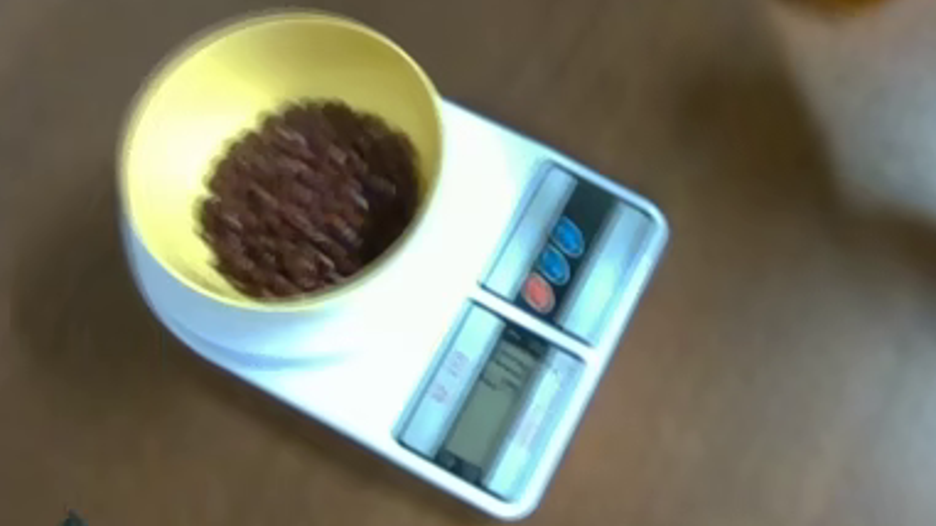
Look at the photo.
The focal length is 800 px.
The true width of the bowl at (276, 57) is 11.8 cm.
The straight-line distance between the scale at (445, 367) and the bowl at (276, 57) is 14.4 cm.
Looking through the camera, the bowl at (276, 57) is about 32.3 cm away.
